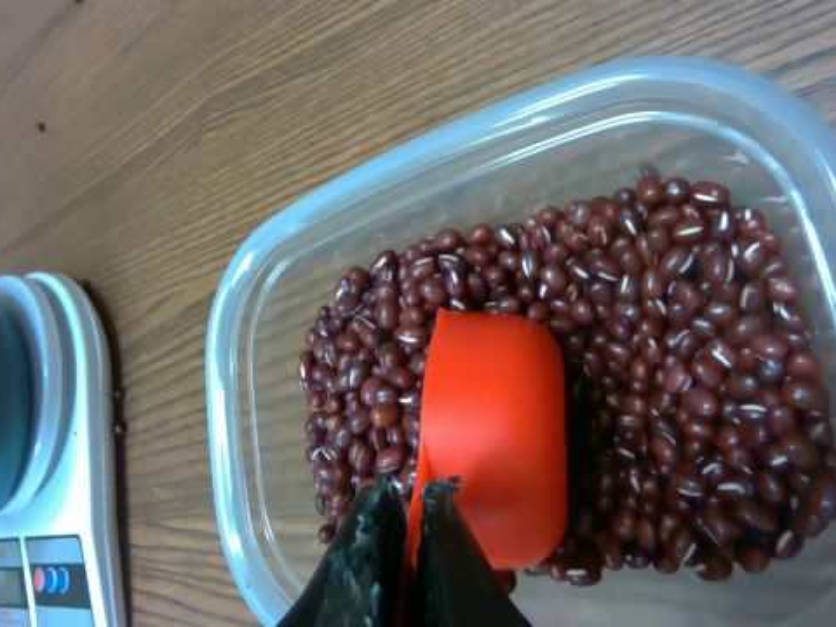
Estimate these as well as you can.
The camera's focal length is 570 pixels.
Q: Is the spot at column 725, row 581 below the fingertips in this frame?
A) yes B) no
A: A
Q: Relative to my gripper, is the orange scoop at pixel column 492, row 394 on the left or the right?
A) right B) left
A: A
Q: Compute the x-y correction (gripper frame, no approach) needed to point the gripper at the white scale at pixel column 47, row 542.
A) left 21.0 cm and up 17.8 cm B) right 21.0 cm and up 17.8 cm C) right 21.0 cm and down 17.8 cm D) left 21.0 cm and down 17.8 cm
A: D
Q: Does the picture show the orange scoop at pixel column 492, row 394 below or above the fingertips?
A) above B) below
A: A
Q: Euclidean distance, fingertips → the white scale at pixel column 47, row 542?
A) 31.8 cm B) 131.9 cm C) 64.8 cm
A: A
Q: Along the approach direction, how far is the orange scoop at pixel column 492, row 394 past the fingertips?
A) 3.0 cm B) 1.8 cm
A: A
